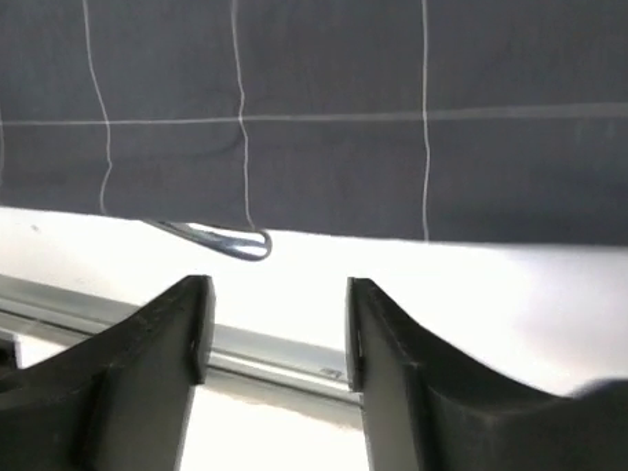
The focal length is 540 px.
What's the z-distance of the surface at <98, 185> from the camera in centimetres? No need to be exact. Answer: The scene depth at the surface at <98, 185> is 34 centimetres.
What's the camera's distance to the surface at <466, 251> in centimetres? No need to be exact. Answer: The camera sees the surface at <466, 251> at a depth of 27 centimetres.
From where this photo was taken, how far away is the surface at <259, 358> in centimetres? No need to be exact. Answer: The distance from the camera to the surface at <259, 358> comes out to 34 centimetres.
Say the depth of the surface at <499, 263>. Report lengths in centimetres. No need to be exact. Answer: Seen from the camera, the surface at <499, 263> lies at a depth of 27 centimetres.
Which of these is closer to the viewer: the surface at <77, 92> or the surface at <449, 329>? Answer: Looking at the surface at <77, 92> and the surface at <449, 329>, the camera sits closer to the surface at <449, 329>.
